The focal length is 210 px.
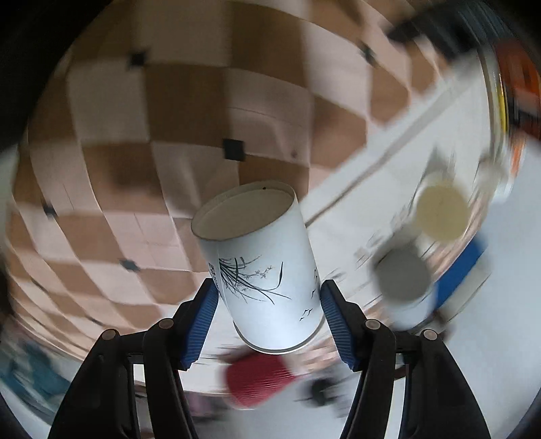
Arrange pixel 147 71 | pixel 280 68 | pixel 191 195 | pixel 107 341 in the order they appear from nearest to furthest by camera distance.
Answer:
pixel 107 341, pixel 147 71, pixel 280 68, pixel 191 195

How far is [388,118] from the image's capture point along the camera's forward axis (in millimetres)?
139

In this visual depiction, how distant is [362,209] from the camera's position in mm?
190

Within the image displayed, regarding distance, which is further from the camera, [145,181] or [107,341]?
[145,181]

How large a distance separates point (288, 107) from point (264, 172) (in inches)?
1.90

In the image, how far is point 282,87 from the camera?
0.110 m

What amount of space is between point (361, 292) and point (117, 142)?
344 mm

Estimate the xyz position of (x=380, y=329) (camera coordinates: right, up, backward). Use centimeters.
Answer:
(4.4, -3.9, -6.6)

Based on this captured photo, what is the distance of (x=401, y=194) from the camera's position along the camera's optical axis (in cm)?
19.5

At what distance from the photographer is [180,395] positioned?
0.041 metres

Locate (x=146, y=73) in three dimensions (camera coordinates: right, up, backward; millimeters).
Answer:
(-72, 93, -81)

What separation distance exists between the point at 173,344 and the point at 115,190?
113 millimetres

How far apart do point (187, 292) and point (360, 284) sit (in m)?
0.231

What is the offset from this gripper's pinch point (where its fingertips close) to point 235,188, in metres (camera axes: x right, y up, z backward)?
(-0.023, 0.064, -0.008)

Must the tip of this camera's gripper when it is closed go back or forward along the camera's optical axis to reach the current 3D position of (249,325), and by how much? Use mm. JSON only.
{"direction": "back", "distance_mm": 26}

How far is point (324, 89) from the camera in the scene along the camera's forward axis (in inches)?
4.58

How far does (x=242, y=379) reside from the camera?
0.674 feet

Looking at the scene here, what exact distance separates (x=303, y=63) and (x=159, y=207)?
0.461ft

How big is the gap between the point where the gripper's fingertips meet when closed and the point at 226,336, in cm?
17.6

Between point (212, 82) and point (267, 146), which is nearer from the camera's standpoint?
point (212, 82)

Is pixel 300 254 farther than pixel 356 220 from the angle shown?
No

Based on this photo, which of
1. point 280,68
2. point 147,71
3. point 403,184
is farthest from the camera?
point 403,184

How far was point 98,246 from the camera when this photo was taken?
0.132m

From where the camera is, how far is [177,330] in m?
0.069

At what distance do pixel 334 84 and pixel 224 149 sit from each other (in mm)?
91

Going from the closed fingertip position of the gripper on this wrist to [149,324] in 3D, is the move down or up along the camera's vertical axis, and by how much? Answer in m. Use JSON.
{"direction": "down", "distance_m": 0.080}

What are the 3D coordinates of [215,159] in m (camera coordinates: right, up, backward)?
(-0.035, 0.046, -0.128)
